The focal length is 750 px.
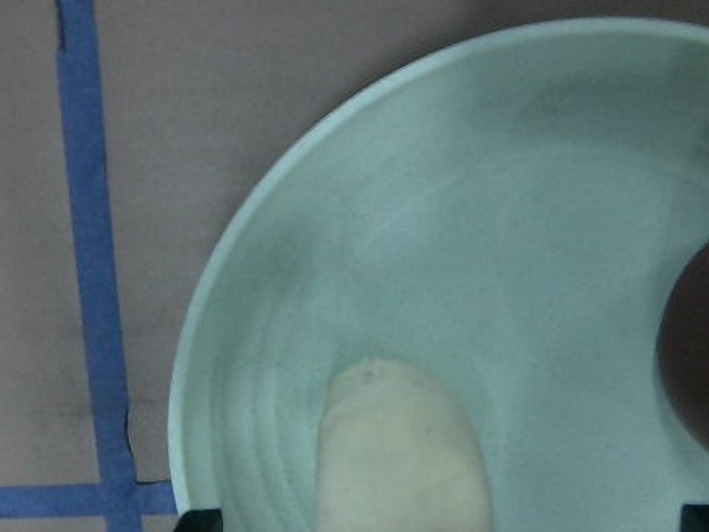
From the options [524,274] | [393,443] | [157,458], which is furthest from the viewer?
[157,458]

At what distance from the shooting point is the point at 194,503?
0.186 meters

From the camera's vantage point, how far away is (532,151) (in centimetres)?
18.2

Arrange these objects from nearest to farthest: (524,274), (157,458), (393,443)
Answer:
(393,443), (524,274), (157,458)

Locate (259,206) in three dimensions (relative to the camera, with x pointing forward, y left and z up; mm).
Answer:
(165, 21, 13)

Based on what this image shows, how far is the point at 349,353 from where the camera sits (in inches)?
7.78

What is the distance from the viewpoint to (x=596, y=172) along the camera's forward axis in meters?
0.184

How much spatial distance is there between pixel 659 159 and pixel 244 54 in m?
0.106

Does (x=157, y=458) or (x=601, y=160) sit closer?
(x=601, y=160)

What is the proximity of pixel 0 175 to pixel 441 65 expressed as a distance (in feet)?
0.378

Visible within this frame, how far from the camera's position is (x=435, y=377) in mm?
197

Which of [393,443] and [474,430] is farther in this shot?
[474,430]

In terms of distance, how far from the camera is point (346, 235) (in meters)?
0.188

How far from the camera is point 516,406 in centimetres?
20.1

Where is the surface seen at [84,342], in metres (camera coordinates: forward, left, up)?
(0.203, 0.072, -0.020)

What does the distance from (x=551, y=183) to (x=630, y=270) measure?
0.032m

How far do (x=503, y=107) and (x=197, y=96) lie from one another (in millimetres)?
75

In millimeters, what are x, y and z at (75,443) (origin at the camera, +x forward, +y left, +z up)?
(211, 77, -49)

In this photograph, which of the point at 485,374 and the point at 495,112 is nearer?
the point at 495,112

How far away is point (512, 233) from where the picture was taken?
0.619 feet

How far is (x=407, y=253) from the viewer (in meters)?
0.190

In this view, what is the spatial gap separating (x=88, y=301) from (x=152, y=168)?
0.040 metres

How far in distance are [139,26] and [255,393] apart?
0.315ft
